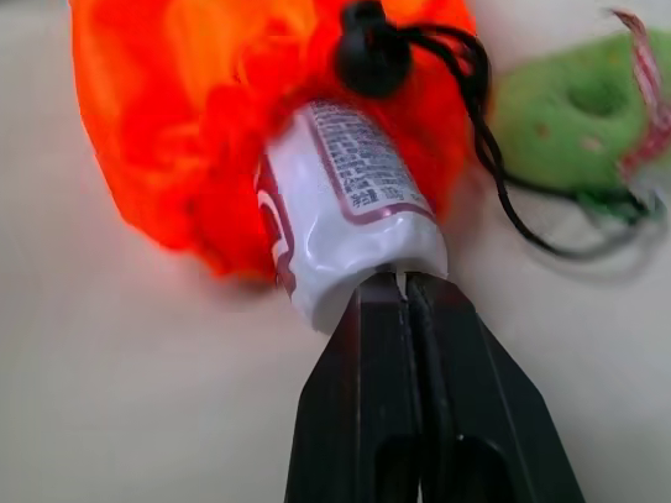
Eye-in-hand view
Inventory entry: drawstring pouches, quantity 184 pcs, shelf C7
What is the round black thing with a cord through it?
It is a cord stopper for a drawstring.
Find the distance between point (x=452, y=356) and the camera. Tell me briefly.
Point (x=452, y=356) sits about 6.6 cm away.
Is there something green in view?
Yes, at the right.
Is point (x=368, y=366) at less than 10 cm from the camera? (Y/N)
Y
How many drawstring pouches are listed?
The entry lists 184 pcs.
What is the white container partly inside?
It is partly inside a bright orange fabric bag.
